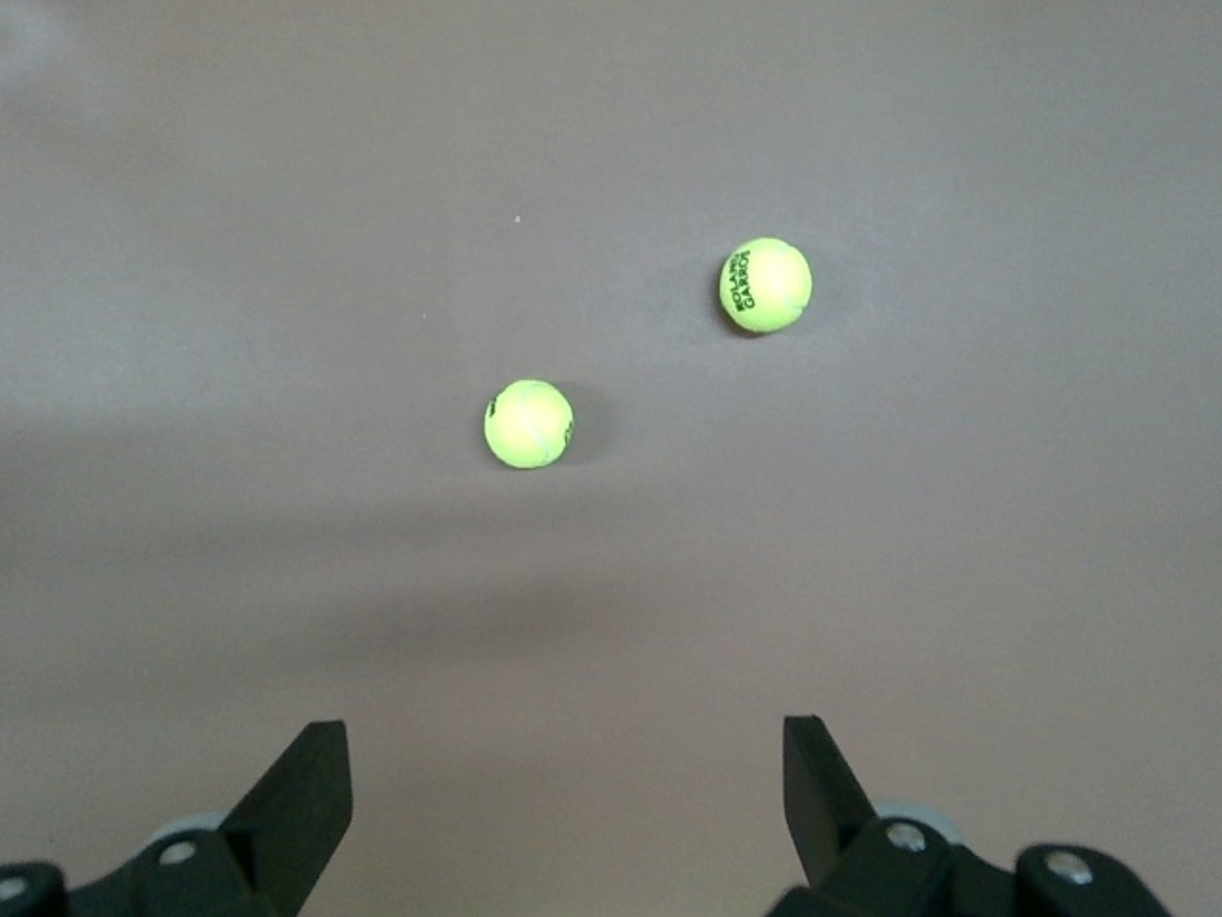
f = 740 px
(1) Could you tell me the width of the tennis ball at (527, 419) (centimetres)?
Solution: 6.4 centimetres
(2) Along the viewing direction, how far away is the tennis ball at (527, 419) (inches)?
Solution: 21.5 inches
